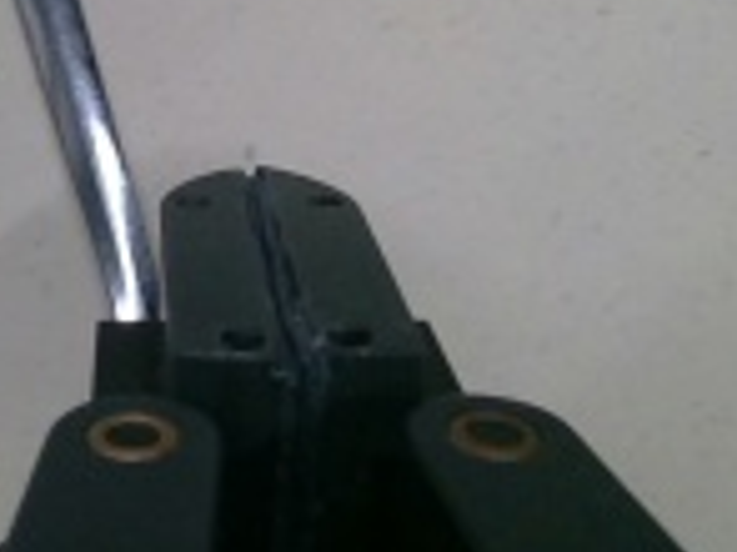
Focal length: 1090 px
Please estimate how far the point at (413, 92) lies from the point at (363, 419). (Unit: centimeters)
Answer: I get 6cm.
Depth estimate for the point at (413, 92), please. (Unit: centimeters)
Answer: It's about 13cm away.
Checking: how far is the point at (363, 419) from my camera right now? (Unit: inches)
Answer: Its depth is about 3in.
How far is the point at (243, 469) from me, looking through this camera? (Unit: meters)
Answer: The camera is 0.08m from the point at (243, 469).
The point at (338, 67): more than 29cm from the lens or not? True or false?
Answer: false
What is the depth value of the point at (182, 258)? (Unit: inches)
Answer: The depth is 3in.
